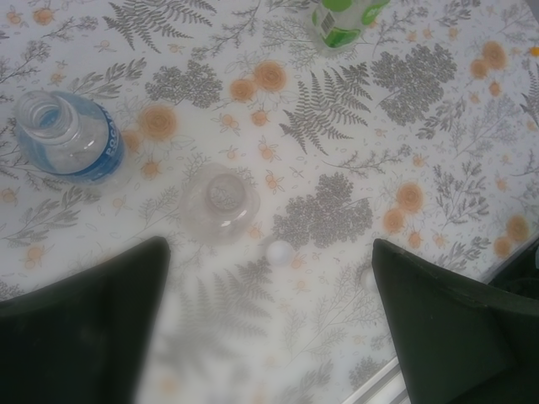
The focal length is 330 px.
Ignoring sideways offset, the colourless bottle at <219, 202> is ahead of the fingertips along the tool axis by 15.7 cm.
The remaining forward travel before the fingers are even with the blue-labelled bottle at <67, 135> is 8.7 cm.
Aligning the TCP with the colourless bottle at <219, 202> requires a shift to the left.
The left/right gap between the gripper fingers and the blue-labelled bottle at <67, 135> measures 13.1 cm to the left.
